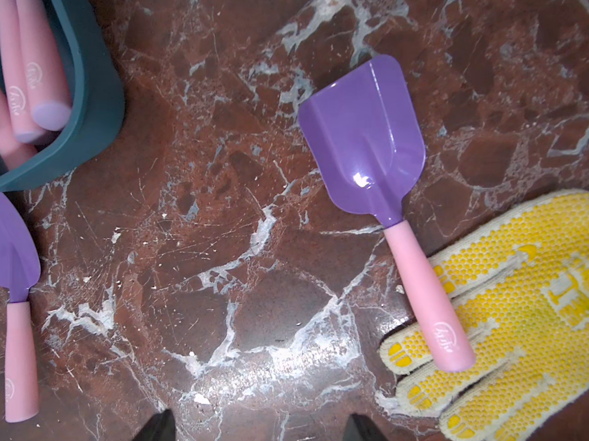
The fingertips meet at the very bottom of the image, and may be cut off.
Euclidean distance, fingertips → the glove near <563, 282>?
Something like 233 mm.
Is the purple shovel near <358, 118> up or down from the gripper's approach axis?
It's up.
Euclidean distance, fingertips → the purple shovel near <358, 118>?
Something like 187 mm.
